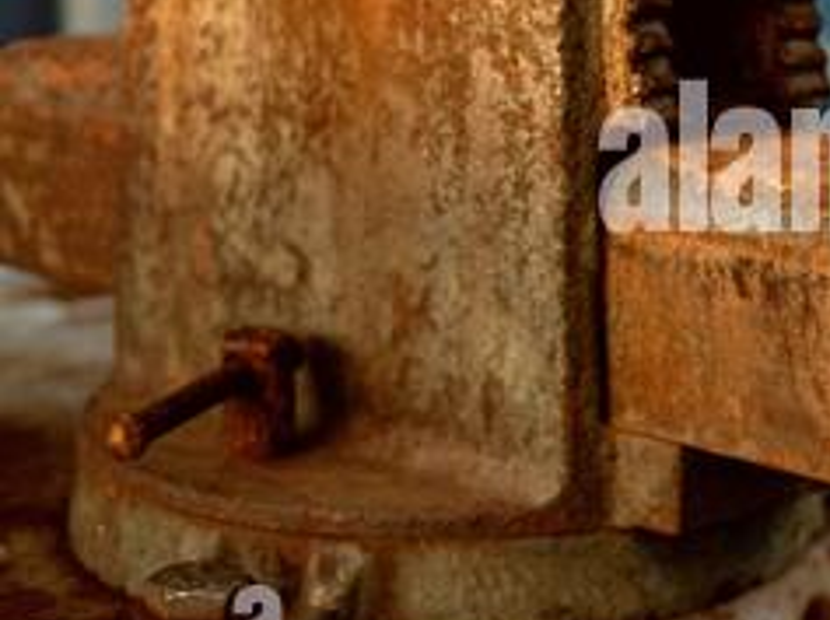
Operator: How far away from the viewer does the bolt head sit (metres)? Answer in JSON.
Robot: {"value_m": 0.888}
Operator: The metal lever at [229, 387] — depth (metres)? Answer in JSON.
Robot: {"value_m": 0.940}
